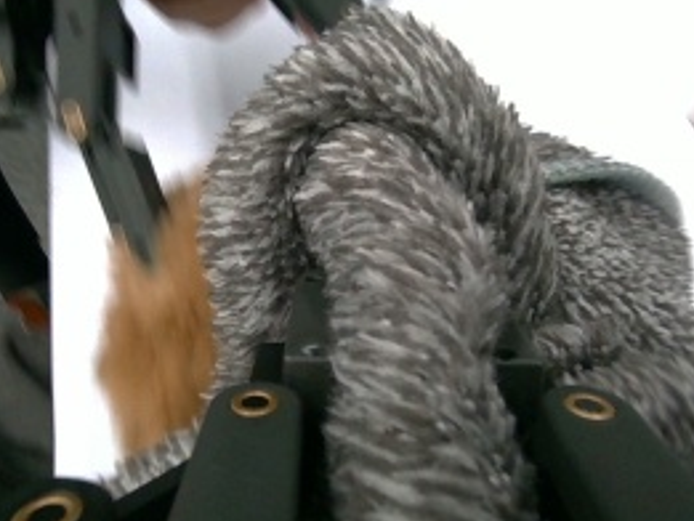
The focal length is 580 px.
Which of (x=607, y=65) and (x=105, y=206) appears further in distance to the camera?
(x=607, y=65)

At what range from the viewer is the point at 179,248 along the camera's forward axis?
0.15 m

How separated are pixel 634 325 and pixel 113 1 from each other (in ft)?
0.47

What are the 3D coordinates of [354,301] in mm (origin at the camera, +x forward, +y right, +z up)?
(79, 1, -6)

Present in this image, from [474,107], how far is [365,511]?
0.199 ft

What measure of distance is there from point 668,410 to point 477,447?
1.62 inches

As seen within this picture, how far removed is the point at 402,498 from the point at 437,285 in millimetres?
27

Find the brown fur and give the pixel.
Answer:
(155, 336)

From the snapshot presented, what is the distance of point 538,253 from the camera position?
99mm

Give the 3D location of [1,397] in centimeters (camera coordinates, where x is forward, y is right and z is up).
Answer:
(31.7, -19.5, -7.7)

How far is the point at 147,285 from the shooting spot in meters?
0.15

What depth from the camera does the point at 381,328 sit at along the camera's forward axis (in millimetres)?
76

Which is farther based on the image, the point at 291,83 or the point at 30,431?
the point at 30,431

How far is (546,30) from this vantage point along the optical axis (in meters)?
0.30

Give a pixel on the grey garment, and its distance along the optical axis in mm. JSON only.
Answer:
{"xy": [405, 253], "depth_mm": 79}

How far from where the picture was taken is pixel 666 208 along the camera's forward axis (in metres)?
0.13

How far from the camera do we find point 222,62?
0.32m

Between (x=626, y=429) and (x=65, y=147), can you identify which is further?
(x=65, y=147)

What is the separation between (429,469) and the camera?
66mm
